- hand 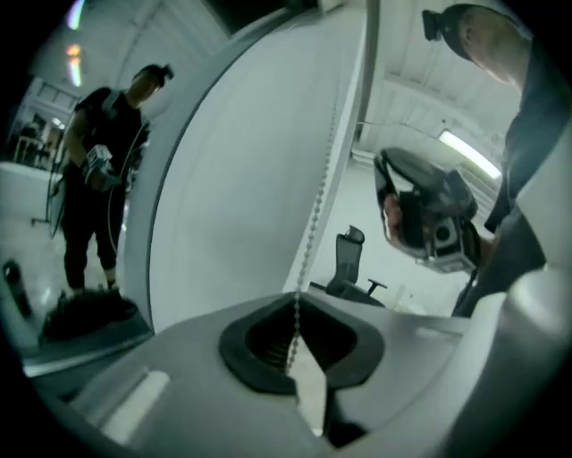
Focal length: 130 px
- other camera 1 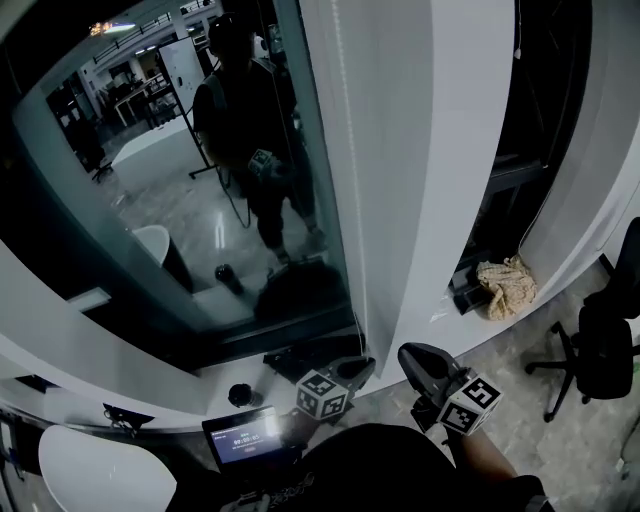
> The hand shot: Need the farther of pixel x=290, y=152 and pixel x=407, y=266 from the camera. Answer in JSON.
{"answer": "pixel x=407, y=266"}
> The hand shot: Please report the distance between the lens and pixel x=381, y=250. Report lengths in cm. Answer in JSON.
{"answer_cm": 198.7}
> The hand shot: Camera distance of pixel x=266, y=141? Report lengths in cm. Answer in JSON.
{"answer_cm": 16.7}
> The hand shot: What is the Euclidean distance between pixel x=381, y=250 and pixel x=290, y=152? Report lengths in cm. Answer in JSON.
{"answer_cm": 243.2}
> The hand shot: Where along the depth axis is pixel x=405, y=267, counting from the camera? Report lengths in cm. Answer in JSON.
{"answer_cm": 184.0}
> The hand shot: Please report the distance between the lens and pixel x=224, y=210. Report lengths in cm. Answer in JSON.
{"answer_cm": 17.8}
